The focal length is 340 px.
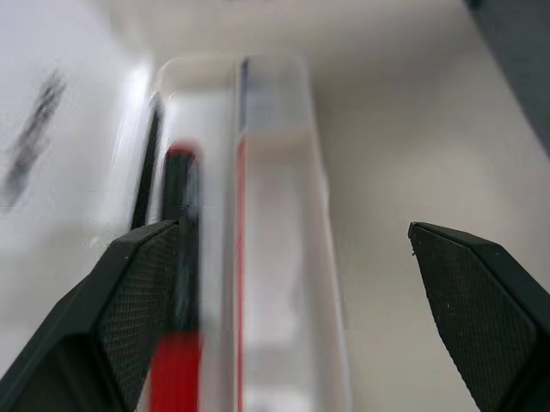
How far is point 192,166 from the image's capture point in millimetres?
165

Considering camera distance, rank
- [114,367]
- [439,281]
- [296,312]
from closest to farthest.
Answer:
1. [114,367]
2. [439,281]
3. [296,312]

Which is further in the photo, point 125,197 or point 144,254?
point 125,197

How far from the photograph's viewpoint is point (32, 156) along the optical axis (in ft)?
0.396

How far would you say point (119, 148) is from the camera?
0.167 m

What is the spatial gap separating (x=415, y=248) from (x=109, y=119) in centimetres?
15.1

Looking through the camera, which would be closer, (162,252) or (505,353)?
(505,353)

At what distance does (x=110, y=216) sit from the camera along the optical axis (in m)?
0.153

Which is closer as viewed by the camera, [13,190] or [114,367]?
[114,367]

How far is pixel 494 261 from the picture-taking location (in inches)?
2.75

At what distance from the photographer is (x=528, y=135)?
181 millimetres

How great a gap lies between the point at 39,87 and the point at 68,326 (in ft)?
0.363

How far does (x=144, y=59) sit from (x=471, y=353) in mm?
211

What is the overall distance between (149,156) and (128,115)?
0.97 inches

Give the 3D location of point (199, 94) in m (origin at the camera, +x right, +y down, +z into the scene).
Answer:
(-0.045, -0.068, 0.202)

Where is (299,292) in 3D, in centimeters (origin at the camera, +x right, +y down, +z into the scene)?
(1.1, 3.7, 14.7)

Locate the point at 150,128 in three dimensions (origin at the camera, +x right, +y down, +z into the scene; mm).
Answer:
(-67, -43, 182)

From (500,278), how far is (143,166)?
15.8cm

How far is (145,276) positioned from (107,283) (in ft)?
0.035

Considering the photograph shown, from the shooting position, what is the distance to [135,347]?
0.224 ft

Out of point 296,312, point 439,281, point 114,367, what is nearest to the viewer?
point 114,367

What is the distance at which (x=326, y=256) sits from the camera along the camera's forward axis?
0.147 metres

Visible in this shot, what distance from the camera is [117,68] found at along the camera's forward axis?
0.583 ft
